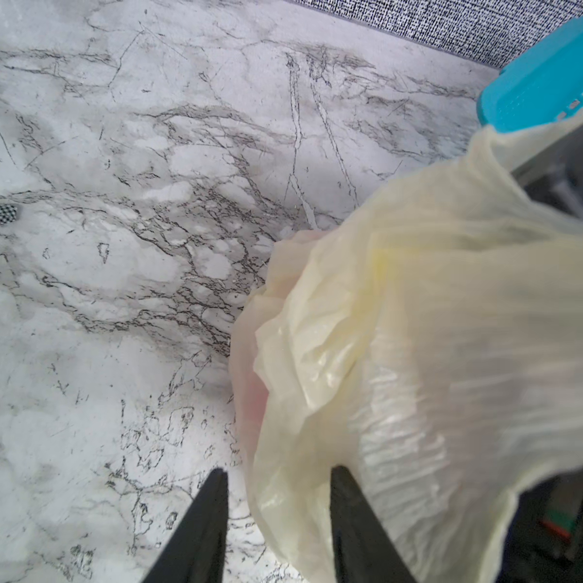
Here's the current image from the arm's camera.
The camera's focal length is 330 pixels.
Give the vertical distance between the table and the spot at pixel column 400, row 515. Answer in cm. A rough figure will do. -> 14 cm
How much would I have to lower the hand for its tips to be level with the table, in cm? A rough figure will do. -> 13 cm
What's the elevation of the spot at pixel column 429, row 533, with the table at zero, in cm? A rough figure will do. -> 14 cm
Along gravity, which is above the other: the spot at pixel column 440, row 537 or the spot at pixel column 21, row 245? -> the spot at pixel column 440, row 537
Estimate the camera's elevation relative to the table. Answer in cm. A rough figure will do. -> 24 cm
